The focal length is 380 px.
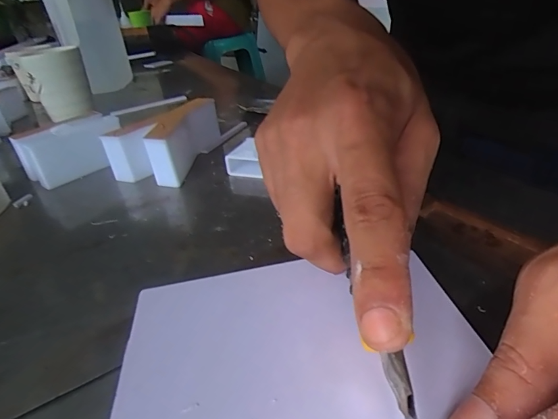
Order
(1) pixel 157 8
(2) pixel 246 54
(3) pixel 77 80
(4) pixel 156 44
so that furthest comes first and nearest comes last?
(2) pixel 246 54
(1) pixel 157 8
(4) pixel 156 44
(3) pixel 77 80

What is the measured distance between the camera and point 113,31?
0.641 meters

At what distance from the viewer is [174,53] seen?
1.150m

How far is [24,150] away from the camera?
324 millimetres

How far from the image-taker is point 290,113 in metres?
0.166

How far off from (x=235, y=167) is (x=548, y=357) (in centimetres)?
25.3

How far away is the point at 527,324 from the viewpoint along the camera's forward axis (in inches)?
4.72

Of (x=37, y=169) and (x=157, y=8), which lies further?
(x=157, y=8)

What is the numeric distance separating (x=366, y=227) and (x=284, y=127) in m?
0.062

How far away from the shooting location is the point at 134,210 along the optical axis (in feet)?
0.941

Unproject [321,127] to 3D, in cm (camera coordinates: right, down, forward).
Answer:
(1.7, -3.3, 15.4)

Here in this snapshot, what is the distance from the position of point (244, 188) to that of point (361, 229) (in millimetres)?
179

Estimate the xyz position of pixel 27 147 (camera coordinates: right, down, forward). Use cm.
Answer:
(-21.2, -5.2, 32.2)

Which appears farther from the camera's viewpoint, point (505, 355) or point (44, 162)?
point (44, 162)

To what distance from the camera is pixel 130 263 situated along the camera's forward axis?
0.749ft

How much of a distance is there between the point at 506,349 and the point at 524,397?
15mm

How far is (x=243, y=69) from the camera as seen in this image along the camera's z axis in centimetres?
180.0

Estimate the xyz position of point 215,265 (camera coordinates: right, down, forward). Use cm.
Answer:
(-3.6, 3.2, 21.9)

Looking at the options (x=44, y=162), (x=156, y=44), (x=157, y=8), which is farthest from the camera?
(x=157, y=8)

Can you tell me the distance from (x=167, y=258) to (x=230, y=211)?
2.31 inches

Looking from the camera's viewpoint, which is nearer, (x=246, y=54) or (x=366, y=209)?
(x=366, y=209)

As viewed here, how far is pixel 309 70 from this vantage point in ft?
0.598

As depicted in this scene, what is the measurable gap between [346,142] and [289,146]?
0.029 meters
